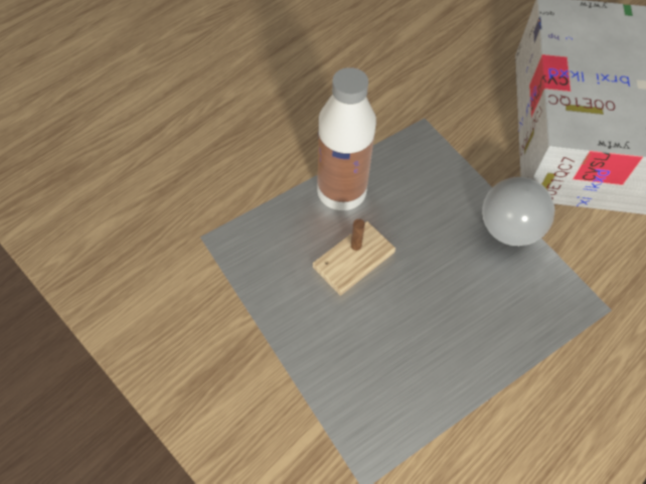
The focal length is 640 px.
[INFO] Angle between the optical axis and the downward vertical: 30 degrees
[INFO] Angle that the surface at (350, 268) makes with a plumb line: 90 degrees
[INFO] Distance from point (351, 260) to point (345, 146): 5 in
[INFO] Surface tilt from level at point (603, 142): 0 degrees
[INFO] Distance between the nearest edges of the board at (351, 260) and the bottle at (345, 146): 1 in
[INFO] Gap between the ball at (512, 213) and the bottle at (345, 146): 5 in
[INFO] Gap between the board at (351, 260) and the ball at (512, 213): 4 in
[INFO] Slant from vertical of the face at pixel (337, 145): 0 degrees
